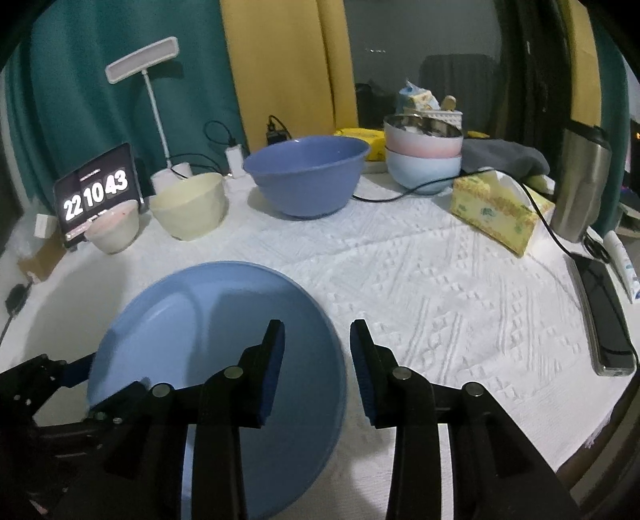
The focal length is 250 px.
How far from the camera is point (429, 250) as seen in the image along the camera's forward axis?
240 mm

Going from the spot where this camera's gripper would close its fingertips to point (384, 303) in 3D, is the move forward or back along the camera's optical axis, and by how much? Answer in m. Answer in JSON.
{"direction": "forward", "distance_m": 0.069}

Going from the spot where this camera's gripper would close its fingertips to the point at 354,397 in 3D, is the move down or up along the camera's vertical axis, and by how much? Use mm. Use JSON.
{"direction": "down", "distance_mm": 53}

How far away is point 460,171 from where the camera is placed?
31.3 cm

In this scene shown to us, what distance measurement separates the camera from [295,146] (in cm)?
35.2

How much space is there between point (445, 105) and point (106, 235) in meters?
0.66

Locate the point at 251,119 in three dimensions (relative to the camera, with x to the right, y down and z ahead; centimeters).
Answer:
(-13.2, -28.5, 42.5)

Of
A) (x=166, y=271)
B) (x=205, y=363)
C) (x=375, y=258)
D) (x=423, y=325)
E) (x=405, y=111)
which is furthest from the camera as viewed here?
(x=405, y=111)

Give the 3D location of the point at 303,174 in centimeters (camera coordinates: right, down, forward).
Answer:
(-1.3, -8.8, 23.8)

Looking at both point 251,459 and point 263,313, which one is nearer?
point 251,459

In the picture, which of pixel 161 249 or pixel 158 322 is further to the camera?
pixel 161 249

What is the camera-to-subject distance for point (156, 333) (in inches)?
6.02

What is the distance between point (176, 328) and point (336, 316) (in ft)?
0.42

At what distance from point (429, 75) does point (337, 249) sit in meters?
0.98

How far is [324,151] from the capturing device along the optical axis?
352mm

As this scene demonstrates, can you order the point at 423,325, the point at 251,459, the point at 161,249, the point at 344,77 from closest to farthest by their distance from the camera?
the point at 251,459 → the point at 423,325 → the point at 161,249 → the point at 344,77

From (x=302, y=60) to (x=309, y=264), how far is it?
38.8cm

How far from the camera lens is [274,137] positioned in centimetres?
40.6

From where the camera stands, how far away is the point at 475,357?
0.14 meters

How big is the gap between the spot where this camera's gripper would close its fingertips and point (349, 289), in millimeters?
93

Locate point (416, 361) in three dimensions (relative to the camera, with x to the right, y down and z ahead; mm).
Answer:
(70, 70, 154)

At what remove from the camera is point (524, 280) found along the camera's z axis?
0.18 meters

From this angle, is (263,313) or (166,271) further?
(166,271)

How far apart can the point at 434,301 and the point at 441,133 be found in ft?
0.86

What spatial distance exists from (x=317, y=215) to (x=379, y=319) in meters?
0.17

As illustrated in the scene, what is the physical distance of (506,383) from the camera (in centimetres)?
11.9

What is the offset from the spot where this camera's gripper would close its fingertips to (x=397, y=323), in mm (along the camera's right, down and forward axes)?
(62, 12, 53)
